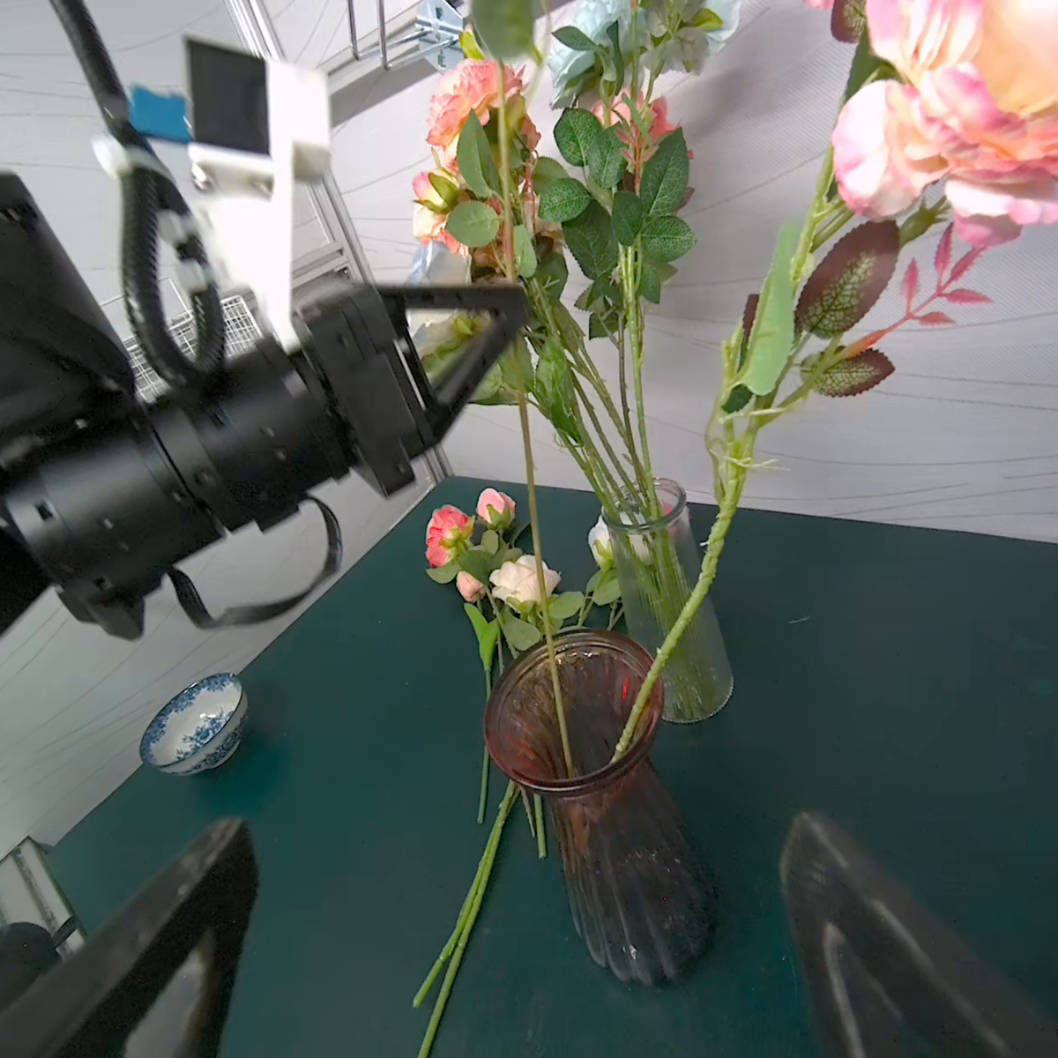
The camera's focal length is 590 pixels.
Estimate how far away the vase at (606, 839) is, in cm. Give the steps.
Physical span ≈ 21.8 cm
Opposite edges: (554, 648), (646, 984)
Apparent span = √((646 − 554)² + (984 − 648)²) = 348 px
Distance = focal length × physical span ÷ apparent span = 590 × 21.8 ÷ 348 = 37.0 cm
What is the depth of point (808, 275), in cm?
20.3
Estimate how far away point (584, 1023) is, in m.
0.389
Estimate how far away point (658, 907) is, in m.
0.364
